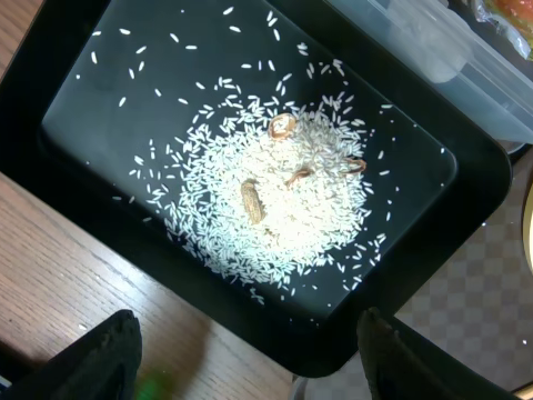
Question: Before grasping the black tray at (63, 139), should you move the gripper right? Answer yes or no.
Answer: No.

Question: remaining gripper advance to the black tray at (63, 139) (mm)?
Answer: 170 millimetres.

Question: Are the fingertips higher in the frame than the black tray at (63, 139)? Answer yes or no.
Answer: No.

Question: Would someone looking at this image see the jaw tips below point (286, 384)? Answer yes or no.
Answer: No.

